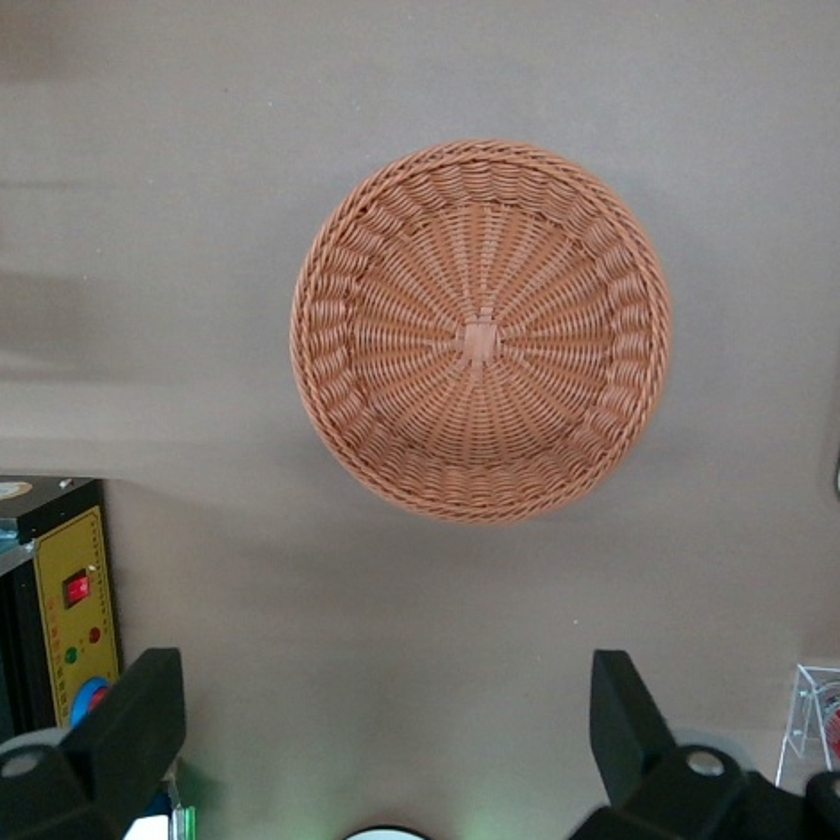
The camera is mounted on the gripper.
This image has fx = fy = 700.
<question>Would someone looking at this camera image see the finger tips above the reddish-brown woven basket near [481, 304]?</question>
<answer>no</answer>
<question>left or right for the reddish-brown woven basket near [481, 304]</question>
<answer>right</answer>
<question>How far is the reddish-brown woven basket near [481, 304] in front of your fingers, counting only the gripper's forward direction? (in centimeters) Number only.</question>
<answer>42.5</answer>
